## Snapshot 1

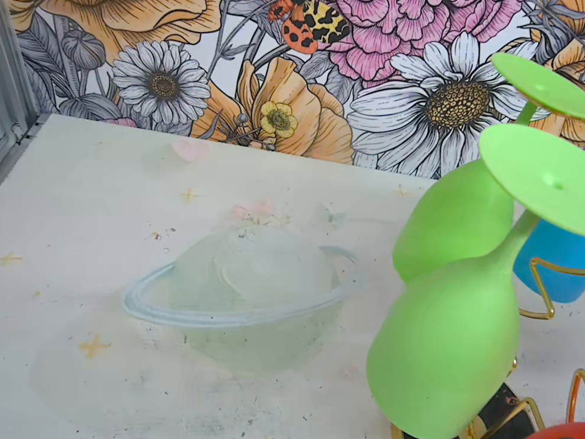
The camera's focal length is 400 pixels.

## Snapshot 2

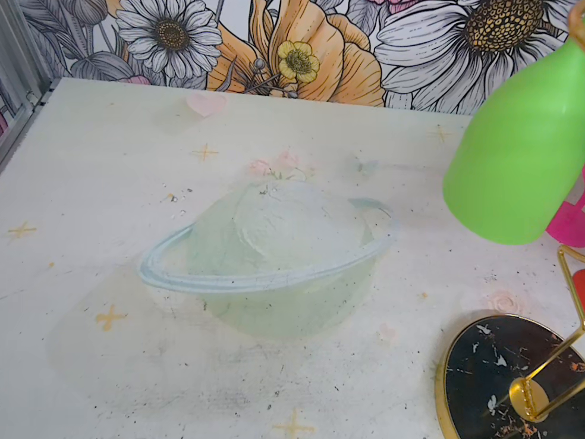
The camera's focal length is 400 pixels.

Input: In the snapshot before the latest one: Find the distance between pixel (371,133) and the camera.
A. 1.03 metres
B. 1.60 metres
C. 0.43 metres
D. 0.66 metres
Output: D
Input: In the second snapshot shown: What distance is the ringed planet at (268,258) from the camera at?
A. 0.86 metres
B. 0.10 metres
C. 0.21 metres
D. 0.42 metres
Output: D
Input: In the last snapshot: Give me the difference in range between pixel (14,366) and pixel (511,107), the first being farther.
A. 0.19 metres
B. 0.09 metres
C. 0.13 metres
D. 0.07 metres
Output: C
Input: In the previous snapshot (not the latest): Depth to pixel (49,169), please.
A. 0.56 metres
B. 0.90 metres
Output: A
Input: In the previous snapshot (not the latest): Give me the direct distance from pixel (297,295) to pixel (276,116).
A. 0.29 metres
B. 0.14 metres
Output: A
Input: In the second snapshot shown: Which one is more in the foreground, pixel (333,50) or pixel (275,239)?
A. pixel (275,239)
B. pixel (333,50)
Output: A
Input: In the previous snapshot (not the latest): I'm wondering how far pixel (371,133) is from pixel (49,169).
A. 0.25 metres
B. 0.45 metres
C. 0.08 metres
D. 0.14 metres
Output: B
